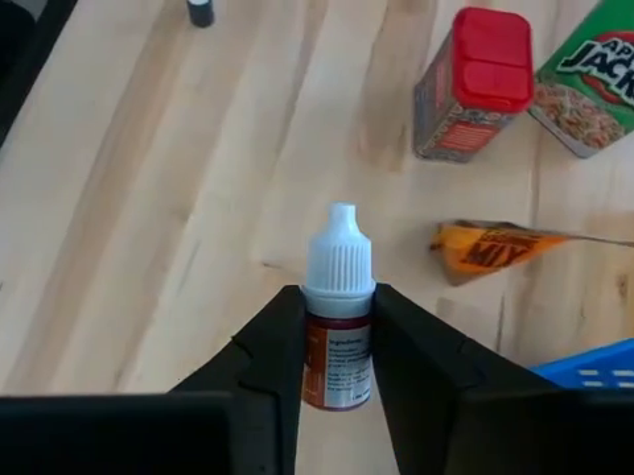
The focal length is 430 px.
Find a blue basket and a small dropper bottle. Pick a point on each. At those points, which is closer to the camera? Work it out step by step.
Blue basket: at (591, 366), depth ≈ 23.2 cm
Small dropper bottle: at (336, 327), depth ≈ 9.6 cm
Depths: 9.6 < 23.2
Answer: small dropper bottle
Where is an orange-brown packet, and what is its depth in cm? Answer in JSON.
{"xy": [503, 248], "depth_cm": 24.2}
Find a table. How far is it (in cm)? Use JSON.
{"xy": [122, 251], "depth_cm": 28.3}
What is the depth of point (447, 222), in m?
0.301
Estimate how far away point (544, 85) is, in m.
0.302
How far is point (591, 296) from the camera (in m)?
0.296
